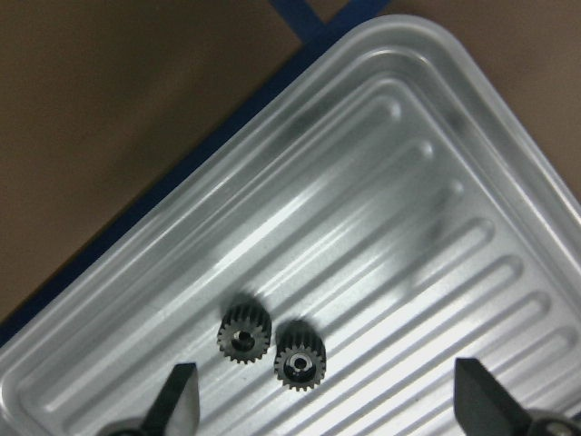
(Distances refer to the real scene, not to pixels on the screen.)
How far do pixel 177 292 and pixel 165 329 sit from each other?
0.059 ft

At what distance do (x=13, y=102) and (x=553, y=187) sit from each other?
20.9 cm

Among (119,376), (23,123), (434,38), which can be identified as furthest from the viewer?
(119,376)

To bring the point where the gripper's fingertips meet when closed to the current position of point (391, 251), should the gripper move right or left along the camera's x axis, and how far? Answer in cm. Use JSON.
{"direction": "right", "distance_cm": 2.8}

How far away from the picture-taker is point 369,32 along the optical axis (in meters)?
0.145

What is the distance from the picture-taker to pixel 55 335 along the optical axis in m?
0.186

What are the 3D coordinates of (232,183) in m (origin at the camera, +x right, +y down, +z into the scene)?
(-0.024, -0.014, 0.167)

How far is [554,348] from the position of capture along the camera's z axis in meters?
0.178

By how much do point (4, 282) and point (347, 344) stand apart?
0.497 ft

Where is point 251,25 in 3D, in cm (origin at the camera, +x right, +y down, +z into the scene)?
(-1.5, -7.1, 15.5)

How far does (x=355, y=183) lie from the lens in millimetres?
165

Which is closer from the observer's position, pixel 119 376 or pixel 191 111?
pixel 191 111

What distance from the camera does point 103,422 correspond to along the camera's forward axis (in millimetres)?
195

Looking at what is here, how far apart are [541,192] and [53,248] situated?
7.79 inches

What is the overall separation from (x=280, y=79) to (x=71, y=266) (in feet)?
0.386

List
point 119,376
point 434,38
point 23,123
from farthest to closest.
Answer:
point 119,376
point 23,123
point 434,38

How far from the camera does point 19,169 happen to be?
17.1 cm

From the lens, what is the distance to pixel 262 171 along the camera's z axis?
0.544 feet

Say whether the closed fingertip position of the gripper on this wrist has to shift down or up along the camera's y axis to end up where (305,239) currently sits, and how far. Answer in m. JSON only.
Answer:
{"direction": "up", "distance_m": 0.049}

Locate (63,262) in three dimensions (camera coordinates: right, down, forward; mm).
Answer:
(-98, 19, 180)

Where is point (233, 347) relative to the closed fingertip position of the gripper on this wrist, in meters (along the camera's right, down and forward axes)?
(-0.035, -0.006, 0.010)

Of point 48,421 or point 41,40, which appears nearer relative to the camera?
point 41,40

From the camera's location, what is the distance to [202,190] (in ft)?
0.553

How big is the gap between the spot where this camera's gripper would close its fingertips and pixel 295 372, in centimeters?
2.0

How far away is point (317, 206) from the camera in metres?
0.168

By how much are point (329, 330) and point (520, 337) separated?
0.080 metres

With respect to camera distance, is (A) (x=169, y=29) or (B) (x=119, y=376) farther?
(B) (x=119, y=376)
